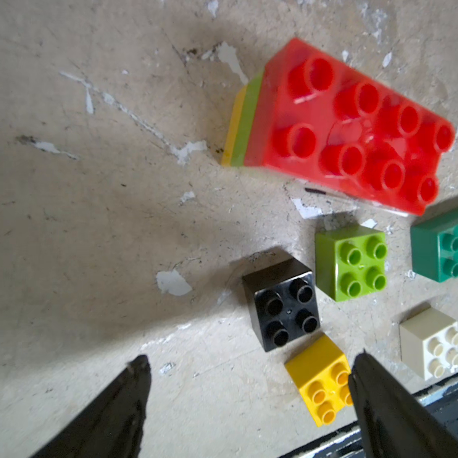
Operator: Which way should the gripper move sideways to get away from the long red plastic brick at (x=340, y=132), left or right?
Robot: Left.
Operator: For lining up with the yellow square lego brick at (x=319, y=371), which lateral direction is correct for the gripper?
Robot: Right.
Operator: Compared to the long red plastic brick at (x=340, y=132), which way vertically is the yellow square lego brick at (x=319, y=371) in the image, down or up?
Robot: Down.
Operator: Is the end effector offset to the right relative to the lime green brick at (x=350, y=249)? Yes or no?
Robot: No.
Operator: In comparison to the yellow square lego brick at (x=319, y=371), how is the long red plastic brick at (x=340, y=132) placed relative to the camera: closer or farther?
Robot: Closer.
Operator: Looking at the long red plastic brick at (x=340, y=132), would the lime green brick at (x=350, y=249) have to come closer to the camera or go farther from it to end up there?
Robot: Closer.
